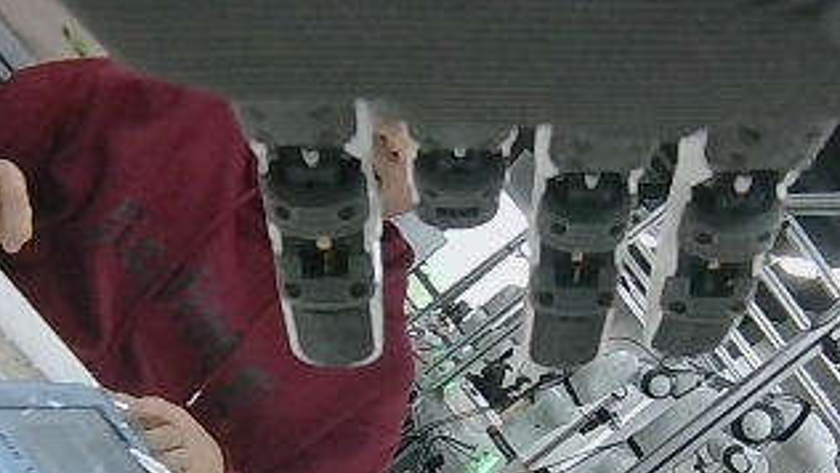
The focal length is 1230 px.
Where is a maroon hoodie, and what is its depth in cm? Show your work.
Location: (150, 264)
Endpoints: (40, 66), (386, 466)
Size in the image = √((386 − 40)² + (466 − 66)²) = 529 px
Physical size ≈ 56.1 cm
Depth = focal length × physical size / size in the image = 1230 × 56.1 / 529 = 130.4 cm
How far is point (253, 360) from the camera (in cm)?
128.4
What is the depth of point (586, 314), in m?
0.24
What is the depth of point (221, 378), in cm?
127.1
